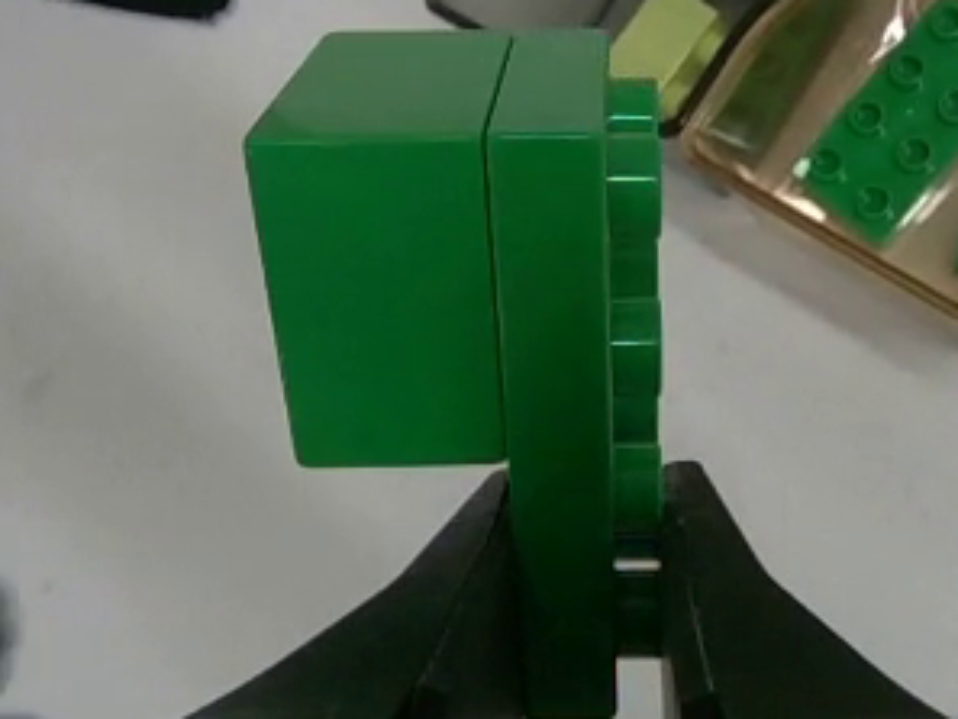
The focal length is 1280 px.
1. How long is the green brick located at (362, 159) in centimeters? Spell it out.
Four centimetres
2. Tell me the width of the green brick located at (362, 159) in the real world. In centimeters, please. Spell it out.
Two centimetres
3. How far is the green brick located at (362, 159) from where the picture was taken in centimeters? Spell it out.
Ten centimetres
